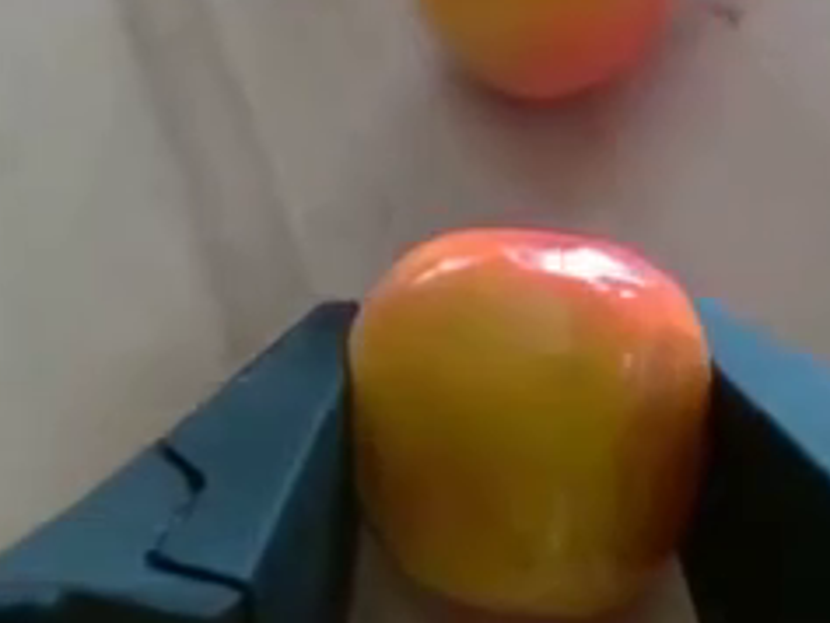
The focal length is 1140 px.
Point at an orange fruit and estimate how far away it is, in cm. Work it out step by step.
Location: (527, 365)
Edge pixels: (528, 232), (528, 614)
Apparent size = 614 - 232 = 382 px
Real size ≈ 3.0 cm
Distance = focal length · real size / apparent size = 1140 · 3.0 / 382 = 9.0 cm
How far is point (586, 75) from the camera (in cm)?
12.0
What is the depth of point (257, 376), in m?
0.085
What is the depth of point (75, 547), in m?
0.061
